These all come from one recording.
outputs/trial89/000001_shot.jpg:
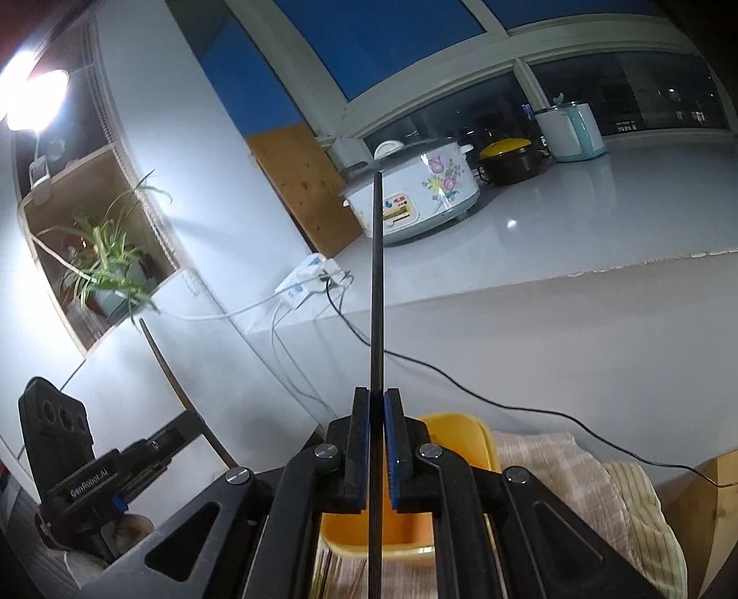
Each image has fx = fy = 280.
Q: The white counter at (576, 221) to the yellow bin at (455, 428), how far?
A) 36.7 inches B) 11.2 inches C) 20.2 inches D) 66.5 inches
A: B) 11.2 inches
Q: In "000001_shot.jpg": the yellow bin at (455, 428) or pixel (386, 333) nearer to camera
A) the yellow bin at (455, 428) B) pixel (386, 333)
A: A) the yellow bin at (455, 428)
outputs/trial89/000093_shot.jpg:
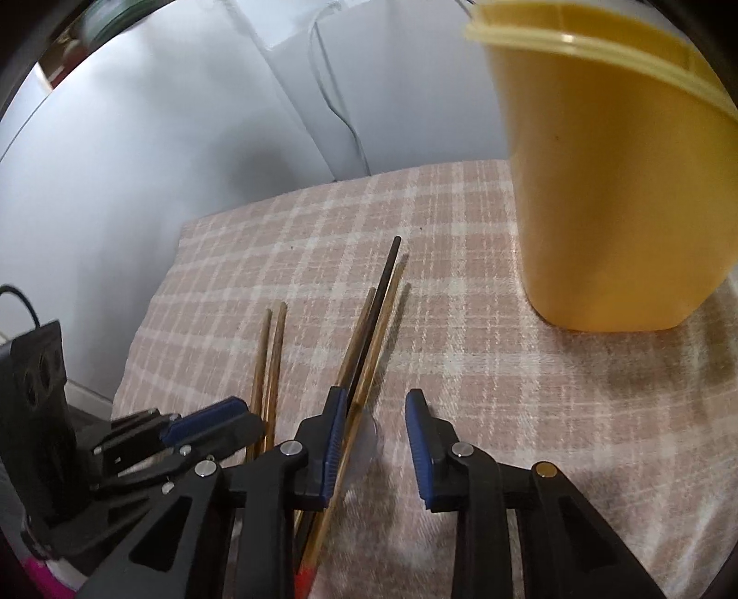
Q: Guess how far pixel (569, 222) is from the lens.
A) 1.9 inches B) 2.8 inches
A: B) 2.8 inches
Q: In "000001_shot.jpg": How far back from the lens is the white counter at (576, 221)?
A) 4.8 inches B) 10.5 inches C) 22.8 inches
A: B) 10.5 inches
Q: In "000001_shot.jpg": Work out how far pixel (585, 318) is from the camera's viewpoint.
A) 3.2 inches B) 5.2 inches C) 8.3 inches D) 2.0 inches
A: C) 8.3 inches
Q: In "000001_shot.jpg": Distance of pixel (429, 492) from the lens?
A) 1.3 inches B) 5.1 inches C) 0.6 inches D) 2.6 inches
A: D) 2.6 inches
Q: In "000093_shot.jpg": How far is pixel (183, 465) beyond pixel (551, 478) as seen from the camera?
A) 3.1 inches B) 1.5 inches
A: B) 1.5 inches
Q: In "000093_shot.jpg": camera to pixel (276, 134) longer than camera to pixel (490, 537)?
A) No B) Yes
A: B) Yes
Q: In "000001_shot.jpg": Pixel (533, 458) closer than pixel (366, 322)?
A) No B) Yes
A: B) Yes
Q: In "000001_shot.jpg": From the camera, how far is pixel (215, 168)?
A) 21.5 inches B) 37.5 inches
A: A) 21.5 inches
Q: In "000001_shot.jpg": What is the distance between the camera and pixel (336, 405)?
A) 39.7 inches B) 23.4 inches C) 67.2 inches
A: B) 23.4 inches
